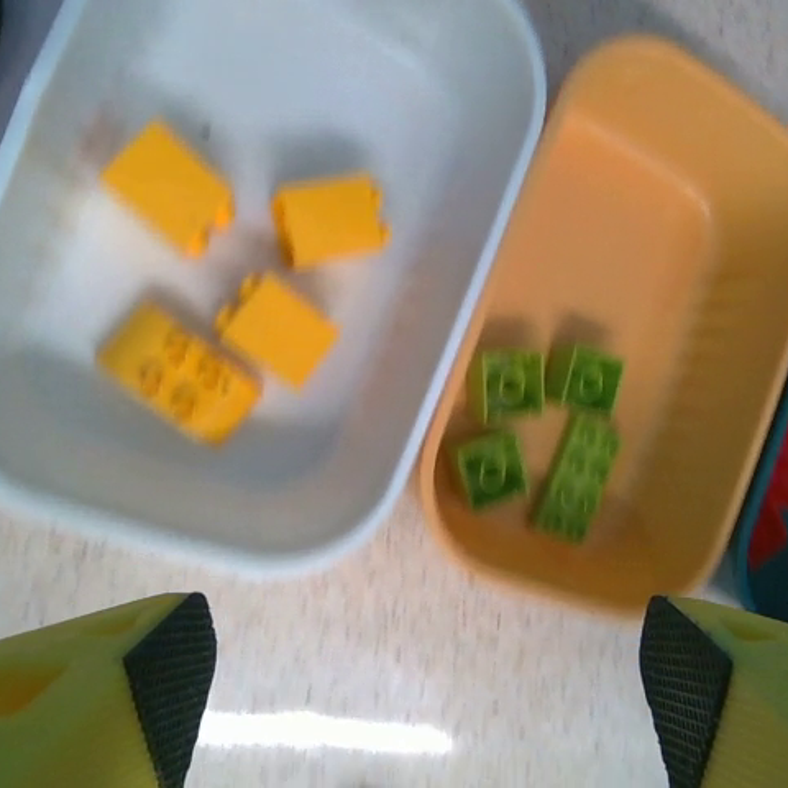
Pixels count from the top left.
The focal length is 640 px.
1. Keeping the yellow brick at 281,332 visible while masking the yellow lego at 158,176, from which side of the image should a card slide in: left or right?
A) right
B) left
B) left
2. If columns are counted from the image's left edge, is the yellow brick at 281,332's column number minus the yellow lego at 158,176's positive or negative?
A) negative
B) positive
B) positive
3. Starting a slow upward pan at the bottom of the picture, which would a viewer see before the other: the yellow brick at 281,332 or the yellow lego at 158,176?
A) the yellow brick
B) the yellow lego
A) the yellow brick
4. Which is nearer to bumping into the bottom border of the picture: the yellow brick at 281,332 or the yellow lego at 158,176?
A) the yellow lego
B) the yellow brick
B) the yellow brick
